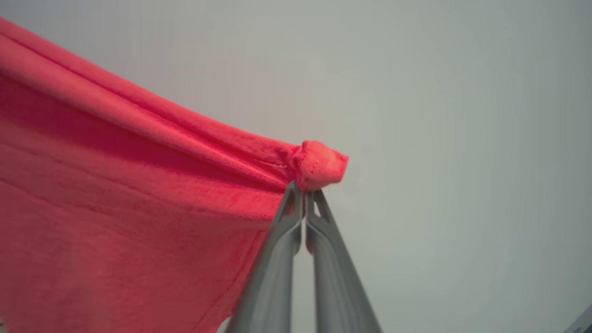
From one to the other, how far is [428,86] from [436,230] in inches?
5.88

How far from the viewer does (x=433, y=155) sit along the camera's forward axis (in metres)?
0.208

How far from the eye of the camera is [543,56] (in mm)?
170

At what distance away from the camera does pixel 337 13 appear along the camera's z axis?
0.579 ft

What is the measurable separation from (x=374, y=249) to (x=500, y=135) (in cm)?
17.2

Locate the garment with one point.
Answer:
[319,164]

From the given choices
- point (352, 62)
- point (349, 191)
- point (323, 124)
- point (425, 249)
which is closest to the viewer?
point (352, 62)

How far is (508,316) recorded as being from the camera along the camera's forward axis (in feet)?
0.905

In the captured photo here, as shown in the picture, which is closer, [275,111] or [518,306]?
[275,111]

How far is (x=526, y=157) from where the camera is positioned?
0.658 ft

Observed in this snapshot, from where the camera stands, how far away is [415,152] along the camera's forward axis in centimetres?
20.9

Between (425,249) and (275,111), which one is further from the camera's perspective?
(425,249)

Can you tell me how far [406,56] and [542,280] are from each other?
0.307 m

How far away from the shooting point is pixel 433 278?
0.942ft

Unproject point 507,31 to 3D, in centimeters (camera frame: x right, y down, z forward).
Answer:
(16.7, -10.6, 16.9)

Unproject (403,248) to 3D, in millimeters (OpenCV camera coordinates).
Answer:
(125, 96, 262)

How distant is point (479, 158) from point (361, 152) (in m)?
0.108

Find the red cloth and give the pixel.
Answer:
(115, 194)

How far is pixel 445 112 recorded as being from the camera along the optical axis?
19.4 centimetres
